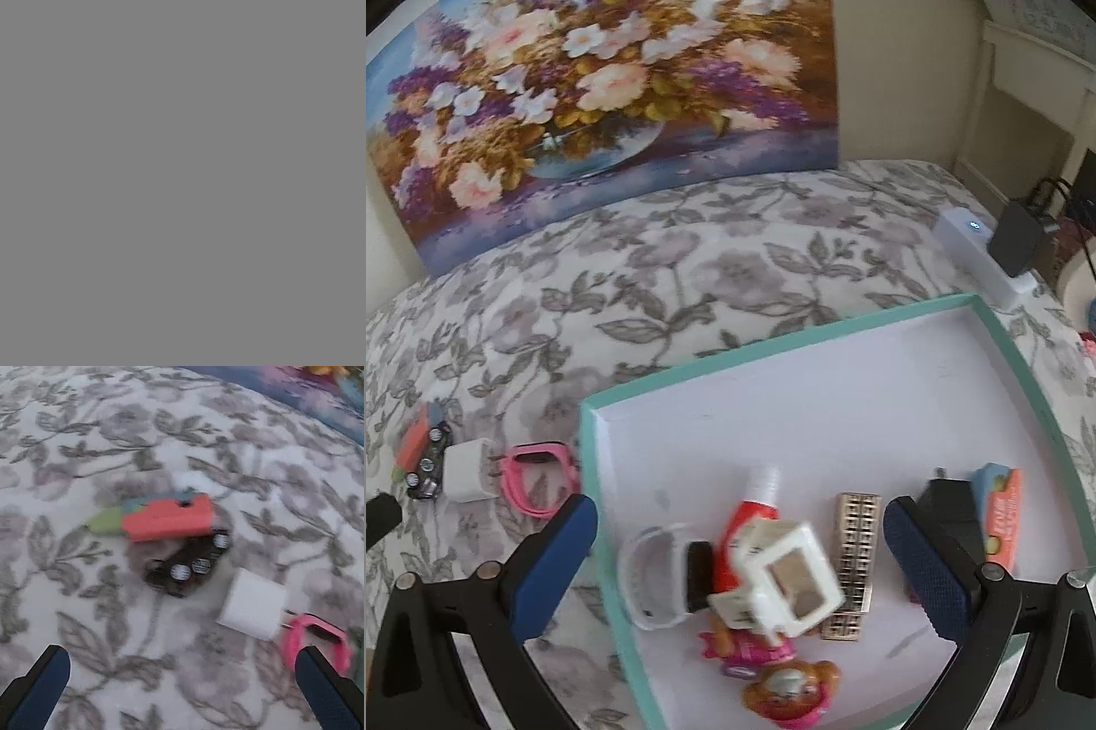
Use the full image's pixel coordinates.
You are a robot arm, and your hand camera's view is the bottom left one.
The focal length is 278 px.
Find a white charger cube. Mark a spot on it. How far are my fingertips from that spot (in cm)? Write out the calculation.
Where the fingertips would meet: at (180, 642), depth ≈ 13.1 cm
White charger cube: at (253, 610), depth ≈ 18.3 cm
Ahead = object depth - fingertip depth = 18.3 - 13.1 = 5.2 cm
Right of the fingertips ≈ 5.0 cm
Down from the fingertips ≈ -0.7 cm
Total distance = √(ahead² + right² + down²) = √(5.2² + 5.0² + (-0.7)²) = 7.2 cm
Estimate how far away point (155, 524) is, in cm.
20.5
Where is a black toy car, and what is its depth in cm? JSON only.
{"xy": [189, 565], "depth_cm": 18.4}
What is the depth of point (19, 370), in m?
0.33
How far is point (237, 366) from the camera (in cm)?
31.1
